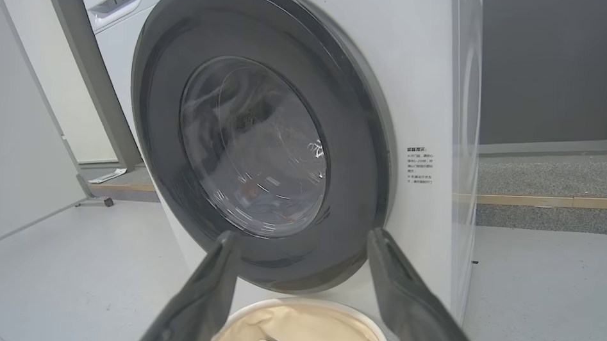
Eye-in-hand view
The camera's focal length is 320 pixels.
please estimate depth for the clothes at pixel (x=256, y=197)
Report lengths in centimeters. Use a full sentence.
Relative to the camera, the clothes at pixel (x=256, y=197) sits at a depth of 58.6 centimeters.
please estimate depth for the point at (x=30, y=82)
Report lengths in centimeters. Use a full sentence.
Relative to the camera, the point at (x=30, y=82) sits at a depth of 163.3 centimeters.
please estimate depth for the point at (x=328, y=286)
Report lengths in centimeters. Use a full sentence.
Relative to the camera, the point at (x=328, y=286) sits at a depth of 47.4 centimeters.
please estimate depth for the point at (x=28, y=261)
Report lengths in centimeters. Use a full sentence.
Relative to the camera, the point at (x=28, y=261) sits at a depth of 142.8 centimeters.
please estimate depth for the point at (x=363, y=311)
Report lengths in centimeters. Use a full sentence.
Relative to the camera, the point at (x=363, y=311) sits at a depth of 52.0 centimeters.
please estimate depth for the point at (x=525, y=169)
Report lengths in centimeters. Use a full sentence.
Relative to the camera, the point at (x=525, y=169) sits at a depth of 107.4 centimeters.
